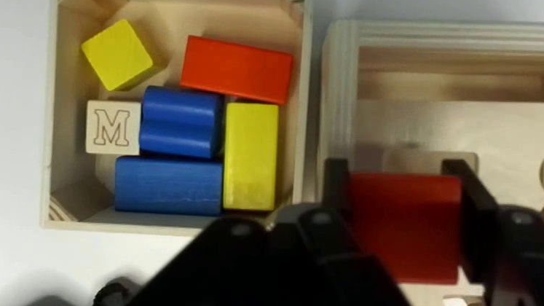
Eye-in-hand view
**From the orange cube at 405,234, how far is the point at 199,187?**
17 cm

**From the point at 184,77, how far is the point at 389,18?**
13 cm

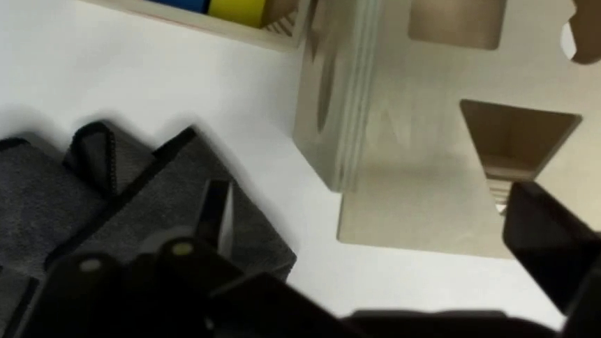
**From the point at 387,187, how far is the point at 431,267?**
17 cm

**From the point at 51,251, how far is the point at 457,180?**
21 cm

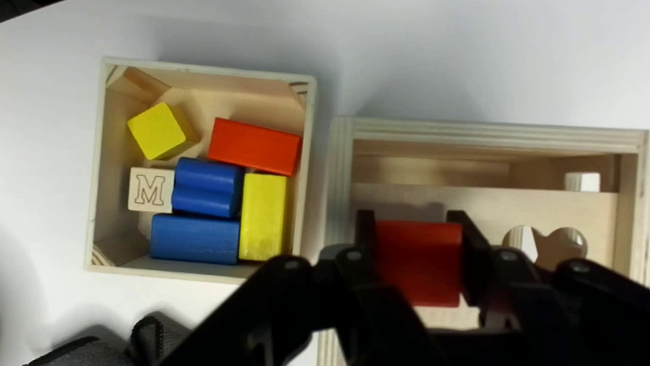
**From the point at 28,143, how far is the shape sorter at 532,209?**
35 cm

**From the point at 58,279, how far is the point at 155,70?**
18 cm

